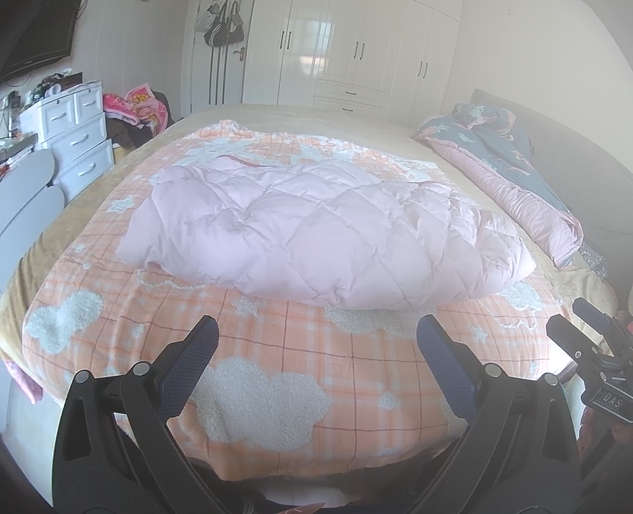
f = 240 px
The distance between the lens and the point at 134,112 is 45 in.
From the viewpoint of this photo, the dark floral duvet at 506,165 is 31 in away.
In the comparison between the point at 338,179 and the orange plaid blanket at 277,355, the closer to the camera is the orange plaid blanket at 277,355.
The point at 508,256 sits 11 in from the camera.
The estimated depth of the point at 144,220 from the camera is 7 in.
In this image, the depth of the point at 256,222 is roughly 9 in.
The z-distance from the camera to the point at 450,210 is 14 in.
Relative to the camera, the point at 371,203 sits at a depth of 11 in.
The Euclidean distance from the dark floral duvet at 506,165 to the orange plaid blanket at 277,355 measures 45 in.
